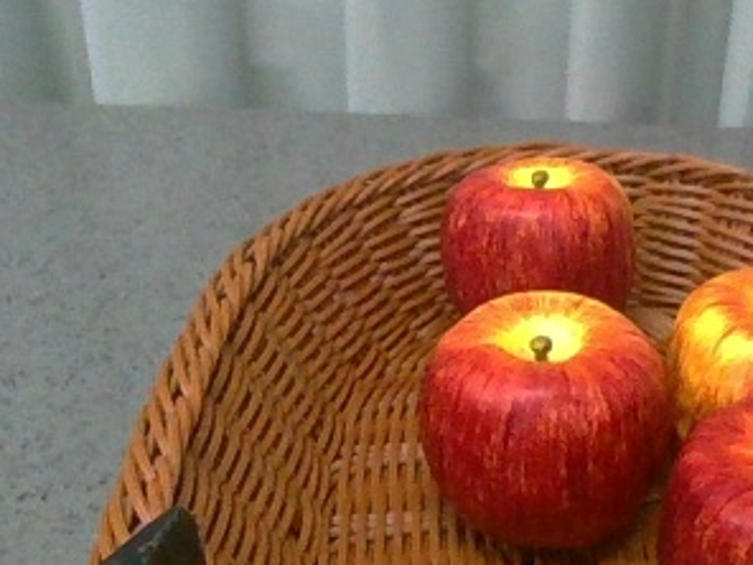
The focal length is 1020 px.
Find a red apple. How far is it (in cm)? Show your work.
Pixel: (532, 225)
Endpoints: (441, 236), (631, 233)
Size in pixels = √((631 - 441)² + (236 - 233)²) = 190 px
Actual size ≈ 6.7 cm
Distance from the camera = focal length × actual size / size in pixels = 1020 × 6.7 / 190 = 36.0 cm
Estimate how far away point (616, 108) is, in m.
0.663
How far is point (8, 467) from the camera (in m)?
0.341
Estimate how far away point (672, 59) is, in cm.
66.3
